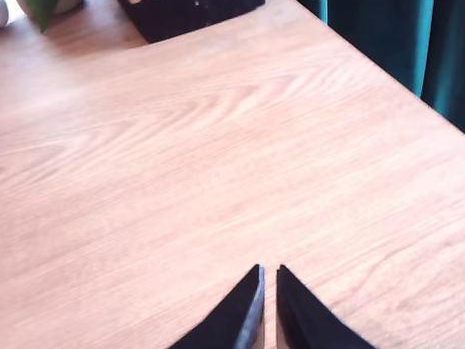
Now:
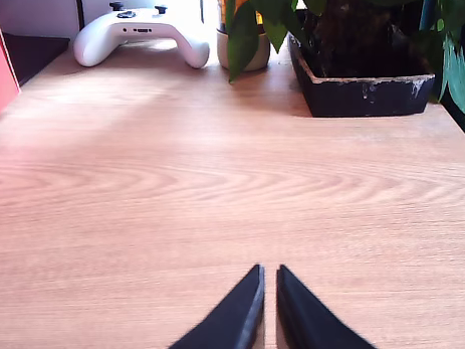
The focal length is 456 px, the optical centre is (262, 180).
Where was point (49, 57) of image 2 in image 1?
out of view
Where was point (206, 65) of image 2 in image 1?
[9, 21]
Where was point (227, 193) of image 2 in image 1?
[69, 162]
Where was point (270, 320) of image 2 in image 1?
[152, 287]
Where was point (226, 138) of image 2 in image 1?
[54, 99]
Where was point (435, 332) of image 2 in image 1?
[327, 230]
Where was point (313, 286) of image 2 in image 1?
[192, 230]
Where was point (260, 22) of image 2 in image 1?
out of view
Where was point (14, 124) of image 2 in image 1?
out of view
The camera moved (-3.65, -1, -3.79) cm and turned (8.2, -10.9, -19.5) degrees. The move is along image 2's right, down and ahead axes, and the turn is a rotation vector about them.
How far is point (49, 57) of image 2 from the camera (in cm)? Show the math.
Same point in image 1: out of view, so can't triangulate
Depth ≈ 54.5 cm
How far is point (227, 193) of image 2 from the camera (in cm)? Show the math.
Same point in image 1: (69, 162)
Lens distortion: small
With the camera's turn undone = (69, 162) rotated by (-8.2, 10.9, 19.5) degrees = (169, 180)
Shift in x = 169 - 227 = -58 px
Pixels from centre = 169 - 262 = -93 px
Depth = (focal length * move right - pixels from centre * move ahead) / shift = (456 * (-3.65) - (-93) * (-3.79)) / (-58) = (-1664.4 - 352.47) / (-58) = -2016.87 / (-58) = 34.8 cm
